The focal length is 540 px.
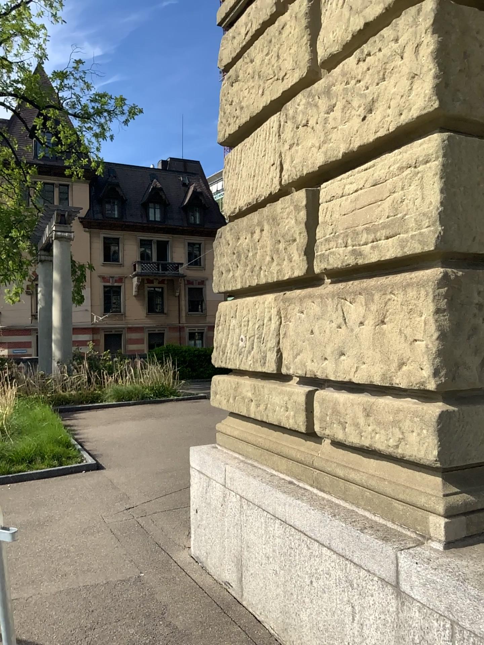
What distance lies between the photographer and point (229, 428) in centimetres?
344

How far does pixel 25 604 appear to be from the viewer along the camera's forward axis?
3070mm

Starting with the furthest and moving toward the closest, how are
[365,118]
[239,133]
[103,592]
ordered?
[239,133] > [103,592] > [365,118]

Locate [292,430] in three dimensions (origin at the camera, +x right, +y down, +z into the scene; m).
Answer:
(0.27, 0.60, 2.82)

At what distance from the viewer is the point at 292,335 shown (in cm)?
275

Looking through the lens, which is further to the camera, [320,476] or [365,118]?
[320,476]

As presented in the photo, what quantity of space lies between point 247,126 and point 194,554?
2816 mm

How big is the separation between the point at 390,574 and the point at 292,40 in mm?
2533

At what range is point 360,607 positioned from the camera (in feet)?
6.74

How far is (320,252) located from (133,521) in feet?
9.58

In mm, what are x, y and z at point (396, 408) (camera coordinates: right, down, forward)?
(605, 362, 2104)

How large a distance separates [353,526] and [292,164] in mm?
1775

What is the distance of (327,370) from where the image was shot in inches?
97.4

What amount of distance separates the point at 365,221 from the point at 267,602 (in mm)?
1934

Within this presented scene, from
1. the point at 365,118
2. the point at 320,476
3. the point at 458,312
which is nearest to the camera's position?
the point at 458,312

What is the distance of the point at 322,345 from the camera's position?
2.52m

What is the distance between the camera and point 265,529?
2.74m

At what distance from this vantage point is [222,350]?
3.50 meters

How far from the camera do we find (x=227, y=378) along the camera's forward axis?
3.47 meters

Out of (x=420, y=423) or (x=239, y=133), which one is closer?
(x=420, y=423)

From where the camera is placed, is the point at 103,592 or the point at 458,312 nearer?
the point at 458,312

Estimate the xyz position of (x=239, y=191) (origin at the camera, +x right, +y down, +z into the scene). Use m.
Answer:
(-0.01, -0.79, 3.42)

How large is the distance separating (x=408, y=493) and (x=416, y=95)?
1.52m
